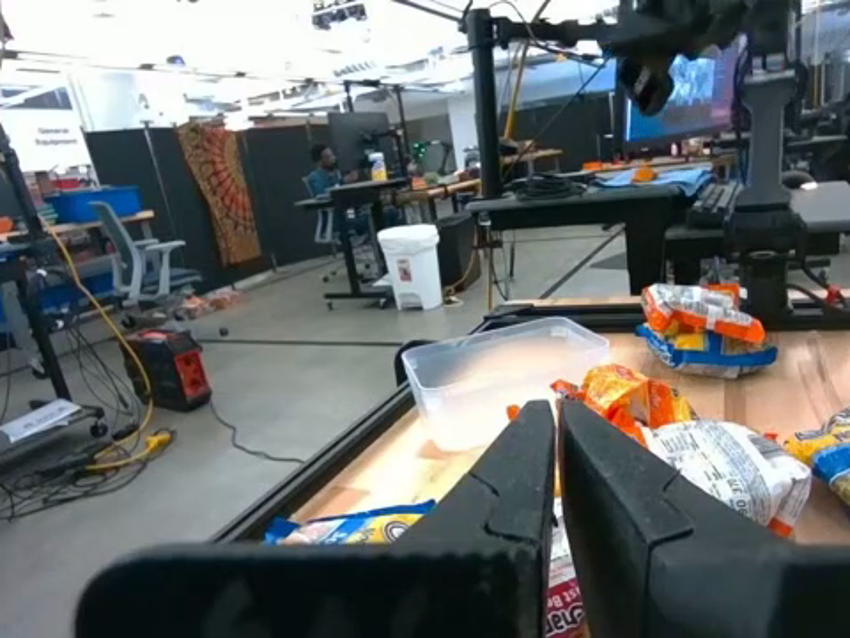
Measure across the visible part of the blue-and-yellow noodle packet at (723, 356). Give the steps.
True size ~ 12.5 cm
Endpoints: (646, 343), (770, 364)
Size in the image = sqrt((770 - 646)**2 + (364 - 343)**2) = 126 px
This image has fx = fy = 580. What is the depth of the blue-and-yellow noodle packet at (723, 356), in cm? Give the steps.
Depth = focal length * true size / size in the image = 580 * 12.5 / 126 = 57.5 cm
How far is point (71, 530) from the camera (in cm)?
207.1
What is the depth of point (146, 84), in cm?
505.4
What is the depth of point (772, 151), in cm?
68.3
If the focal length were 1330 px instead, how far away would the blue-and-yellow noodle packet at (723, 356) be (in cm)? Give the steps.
Depth = focal length * true size / size in the image = 1330 * 12.5 / 126 = 131.9 cm
